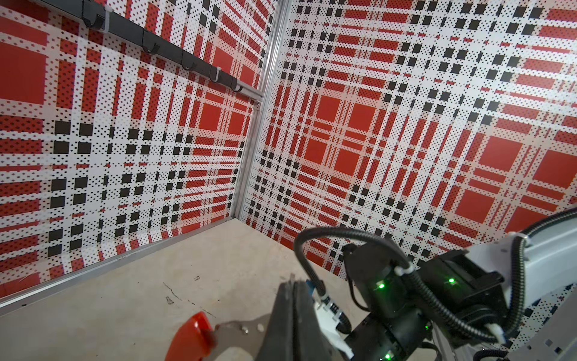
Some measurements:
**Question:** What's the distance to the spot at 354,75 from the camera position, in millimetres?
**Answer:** approximately 644 millimetres

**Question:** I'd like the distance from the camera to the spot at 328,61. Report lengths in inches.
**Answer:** approximately 26.4 inches

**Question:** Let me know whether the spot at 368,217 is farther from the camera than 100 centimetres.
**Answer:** nope

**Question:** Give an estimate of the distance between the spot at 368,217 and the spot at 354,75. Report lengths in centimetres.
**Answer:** approximately 43.0 centimetres

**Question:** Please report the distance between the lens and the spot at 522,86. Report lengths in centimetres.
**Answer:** approximately 49.6 centimetres

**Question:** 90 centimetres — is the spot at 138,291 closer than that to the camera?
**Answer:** yep

